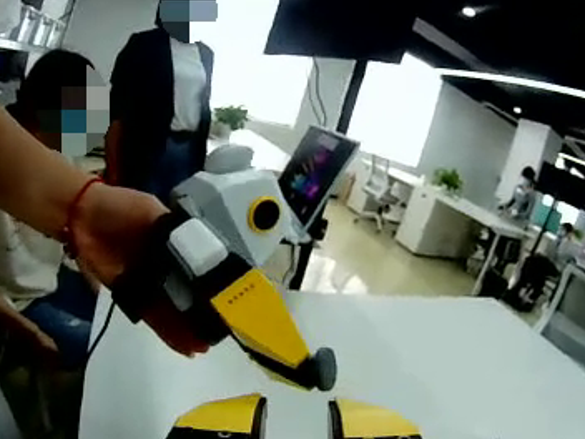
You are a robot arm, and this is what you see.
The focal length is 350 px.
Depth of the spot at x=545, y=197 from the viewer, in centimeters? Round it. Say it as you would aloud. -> Three hundred forty-three centimetres
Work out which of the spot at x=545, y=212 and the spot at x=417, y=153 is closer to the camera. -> The spot at x=545, y=212
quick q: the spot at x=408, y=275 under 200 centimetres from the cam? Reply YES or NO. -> NO
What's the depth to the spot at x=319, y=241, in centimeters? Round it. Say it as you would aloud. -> Three hundred thirty-six centimetres
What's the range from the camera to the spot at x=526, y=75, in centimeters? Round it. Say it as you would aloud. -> Three hundred fifty-eight centimetres
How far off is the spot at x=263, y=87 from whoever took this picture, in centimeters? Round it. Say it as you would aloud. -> Four hundred thirty-two centimetres
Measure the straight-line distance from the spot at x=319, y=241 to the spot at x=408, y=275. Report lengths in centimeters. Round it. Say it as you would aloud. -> Ninety-two centimetres
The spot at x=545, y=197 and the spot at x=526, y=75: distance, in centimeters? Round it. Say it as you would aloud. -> One hundred sixty-one centimetres
